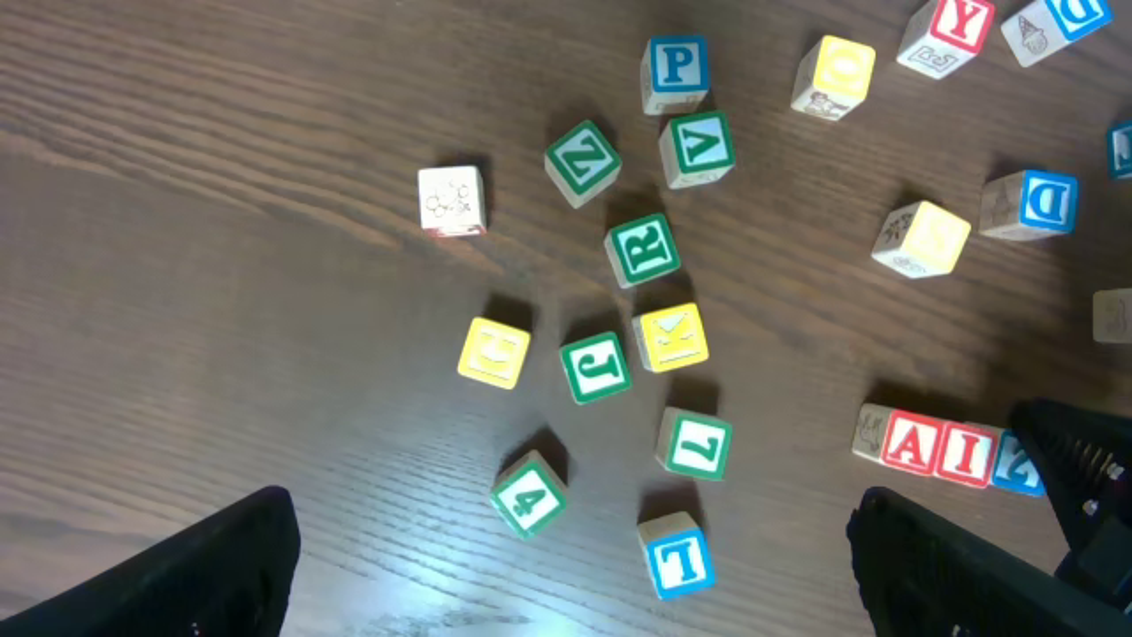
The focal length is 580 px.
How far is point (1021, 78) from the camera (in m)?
0.335
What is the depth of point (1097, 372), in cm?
33.1
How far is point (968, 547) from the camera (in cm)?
7.1
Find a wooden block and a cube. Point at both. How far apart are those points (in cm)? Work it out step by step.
Wooden block: at (527, 489), depth ≈ 28.8 cm
Cube: at (674, 542), depth ≈ 28.9 cm
Difference across the image ≈ 7.9 cm
Depth difference = 28.9 - 28.8 = 0.1 cm
Straight-line distance = √(difference across the image² + depth difference²) = √(7.9² + 0.1²) = 7.9 cm
